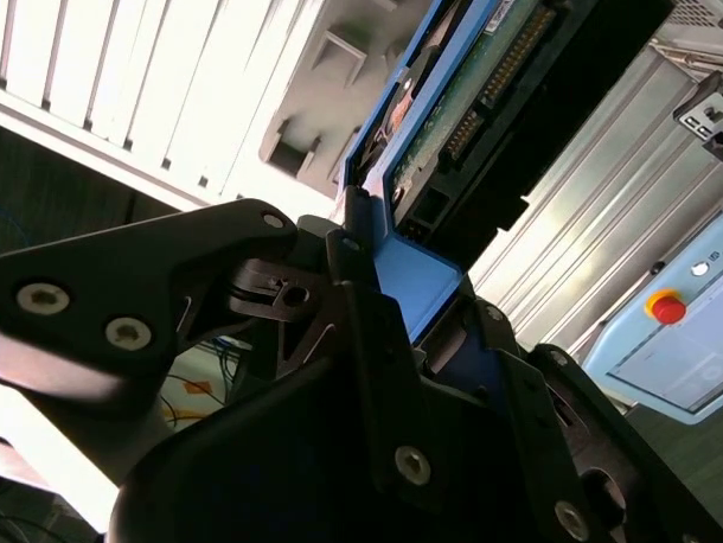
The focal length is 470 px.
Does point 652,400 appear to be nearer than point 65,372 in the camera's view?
No

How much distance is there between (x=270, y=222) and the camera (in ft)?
0.355

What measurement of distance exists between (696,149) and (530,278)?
0.201 meters

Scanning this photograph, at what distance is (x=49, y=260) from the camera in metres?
0.073

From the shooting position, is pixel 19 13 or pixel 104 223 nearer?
pixel 19 13

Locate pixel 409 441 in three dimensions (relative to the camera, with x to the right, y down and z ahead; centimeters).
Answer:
(0.7, 2.6, 7.1)

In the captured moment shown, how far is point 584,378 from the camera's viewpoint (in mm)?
118

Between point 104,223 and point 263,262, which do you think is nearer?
point 263,262

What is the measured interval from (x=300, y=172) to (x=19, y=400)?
0.379 metres

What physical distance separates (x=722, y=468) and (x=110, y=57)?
2.594 m

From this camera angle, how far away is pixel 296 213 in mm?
497

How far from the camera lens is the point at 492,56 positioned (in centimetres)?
12.2

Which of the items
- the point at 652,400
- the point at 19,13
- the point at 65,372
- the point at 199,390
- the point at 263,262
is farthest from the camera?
the point at 199,390

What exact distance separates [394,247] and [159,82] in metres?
0.400

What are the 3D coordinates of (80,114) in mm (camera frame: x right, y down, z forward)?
(-271, -151, 449)

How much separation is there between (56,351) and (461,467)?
0.064 m

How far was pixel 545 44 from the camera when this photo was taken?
4.31 inches

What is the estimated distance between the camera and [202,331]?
10.1 cm

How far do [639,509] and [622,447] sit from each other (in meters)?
0.013

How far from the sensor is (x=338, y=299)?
0.318 feet

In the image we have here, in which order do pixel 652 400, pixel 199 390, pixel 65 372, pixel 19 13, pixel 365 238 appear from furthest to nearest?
pixel 199 390 → pixel 652 400 → pixel 19 13 → pixel 365 238 → pixel 65 372

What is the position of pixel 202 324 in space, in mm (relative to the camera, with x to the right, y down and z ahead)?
(-34, 11, 101)

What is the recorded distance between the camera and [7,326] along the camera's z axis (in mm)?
62
